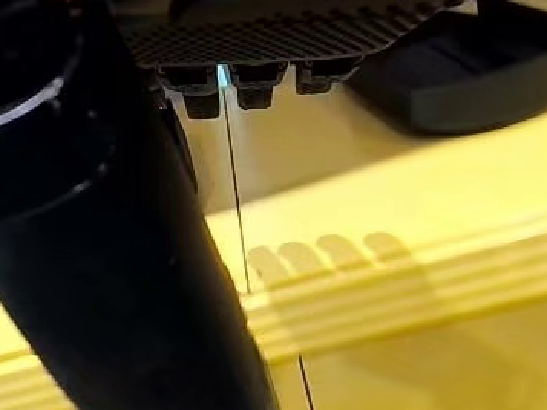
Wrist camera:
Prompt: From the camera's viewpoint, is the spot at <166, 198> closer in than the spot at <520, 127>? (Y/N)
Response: Y.

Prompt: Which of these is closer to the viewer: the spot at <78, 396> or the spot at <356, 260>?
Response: The spot at <78, 396>.

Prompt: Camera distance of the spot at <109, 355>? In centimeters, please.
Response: 6.5 centimeters.

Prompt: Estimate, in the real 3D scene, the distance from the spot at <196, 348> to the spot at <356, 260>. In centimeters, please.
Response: 16.7 centimeters.

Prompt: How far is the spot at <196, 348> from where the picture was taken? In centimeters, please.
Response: 7.1 centimeters.

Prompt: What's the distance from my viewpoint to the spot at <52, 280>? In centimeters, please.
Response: 5.8 centimeters.

